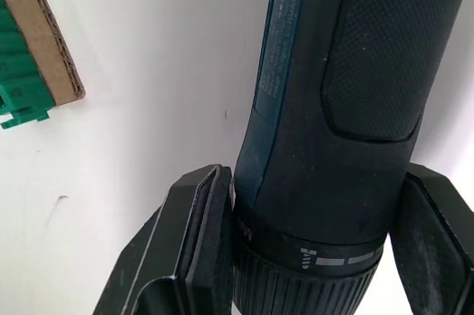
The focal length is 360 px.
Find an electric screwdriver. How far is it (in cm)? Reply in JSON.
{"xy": [363, 5], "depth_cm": 6.0}
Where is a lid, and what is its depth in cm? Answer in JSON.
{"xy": [162, 310], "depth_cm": 5.9}
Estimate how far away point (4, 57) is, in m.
0.107
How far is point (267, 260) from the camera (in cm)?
8.1
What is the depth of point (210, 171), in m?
0.087
